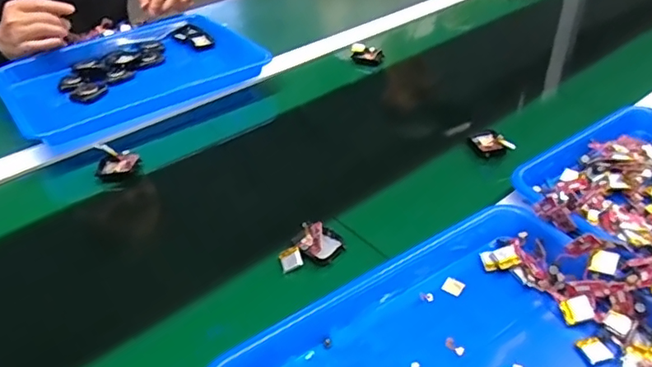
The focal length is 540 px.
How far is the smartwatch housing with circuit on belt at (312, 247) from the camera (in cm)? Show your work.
Edges: (283, 250), (344, 250)
True size ≈ 5.7 cm
Apparent size = 344 - 283 = 61 px
Depth = focal length × true size / apparent size = 540 × 5.7 / 61 = 50.5 cm
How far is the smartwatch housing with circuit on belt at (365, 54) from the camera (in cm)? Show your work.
Edges: (350, 48), (383, 58)
True size ≈ 5.3 cm
Apparent size = √((383 - 350)² + (58 - 48)²) = 34 px
Depth = focal length × true size / apparent size = 540 × 5.3 / 34 = 84.2 cm
